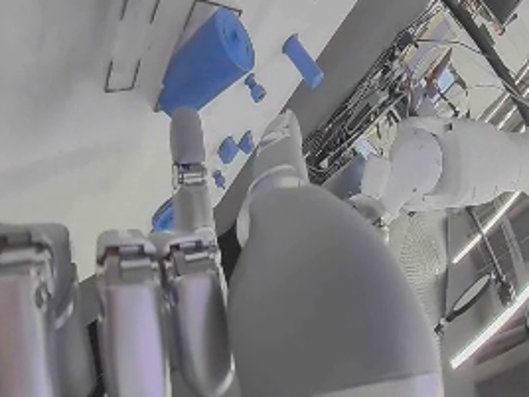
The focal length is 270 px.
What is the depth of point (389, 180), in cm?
32.8
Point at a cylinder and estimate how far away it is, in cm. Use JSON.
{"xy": [220, 52], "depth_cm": 13.3}
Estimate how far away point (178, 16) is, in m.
0.139
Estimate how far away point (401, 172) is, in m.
0.317
